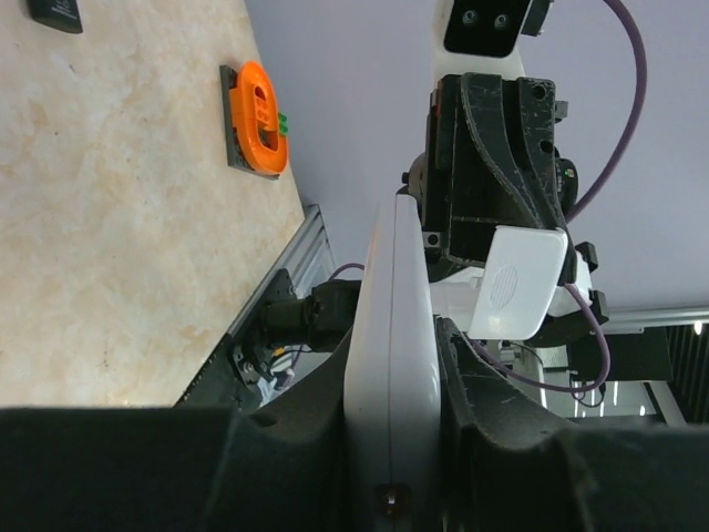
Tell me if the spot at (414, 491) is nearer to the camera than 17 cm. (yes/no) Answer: Yes.
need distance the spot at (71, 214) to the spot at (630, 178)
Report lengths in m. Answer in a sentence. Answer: Measured in 3D, the distance from the spot at (71, 214) to the spot at (630, 178) is 0.788 m.
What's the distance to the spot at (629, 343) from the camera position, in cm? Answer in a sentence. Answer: The z-distance from the camera to the spot at (629, 343) is 98.5 cm.
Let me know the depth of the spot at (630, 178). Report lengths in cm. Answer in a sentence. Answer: The spot at (630, 178) sits 76.4 cm from the camera.
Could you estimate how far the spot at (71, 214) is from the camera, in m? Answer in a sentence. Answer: Along the camera's viewing axis, the spot at (71, 214) is 0.394 m out.
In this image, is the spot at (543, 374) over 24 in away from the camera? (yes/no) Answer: Yes.
